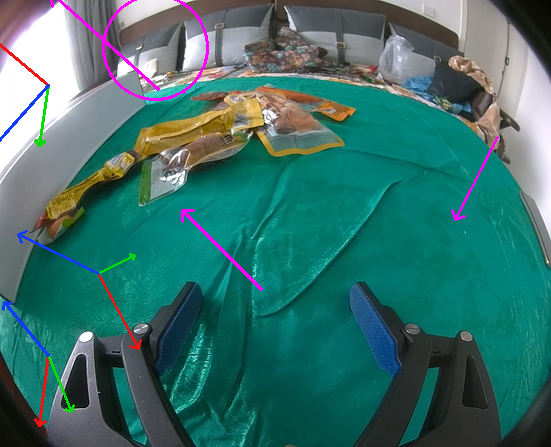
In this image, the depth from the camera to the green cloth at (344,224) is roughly 14.8 centimeters.
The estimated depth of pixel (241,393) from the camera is 8.4 centimeters.
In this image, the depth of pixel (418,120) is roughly 29.3 centimeters.
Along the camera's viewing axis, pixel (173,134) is 20.7 centimeters out.
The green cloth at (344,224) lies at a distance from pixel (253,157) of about 11.1 centimeters.
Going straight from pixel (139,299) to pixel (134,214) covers 8.3 centimeters.
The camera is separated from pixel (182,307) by 8.8 centimeters.
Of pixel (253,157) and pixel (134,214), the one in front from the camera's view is pixel (134,214).
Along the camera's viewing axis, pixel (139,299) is 11.5 centimeters out.
